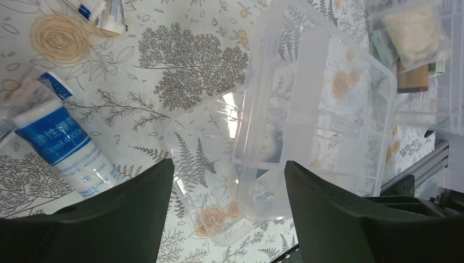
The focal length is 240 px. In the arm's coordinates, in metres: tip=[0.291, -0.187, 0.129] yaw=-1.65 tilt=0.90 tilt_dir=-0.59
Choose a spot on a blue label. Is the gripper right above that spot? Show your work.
Blue label: pixel (57, 137)
Where the gripper would land: (171, 140)
Offset right in the image ≈ -0.096 m
Offset up in the image ≈ 0.013 m
Image right, in the arm's axes = (cos(yaw), sin(yaw)) = (cos(-1.65), sin(-1.65)) = (-0.079, -0.997)
Image up, in the arm's axes = (-sin(yaw), cos(yaw)) = (0.997, -0.079)
Move = offset right × image right + offset up × image up = -0.096 × (-0.079, -0.997) + 0.013 × (0.997, -0.079) = (0.021, 0.095) m
New position = tip + move = (0.291, -0.187) + (0.021, 0.095) = (0.312, -0.092) m
Length of the move = √(0.021² + 0.095²) = 0.097 m
Lined up (within 0.02 m)? 0.097 ≥ 0.02, so no
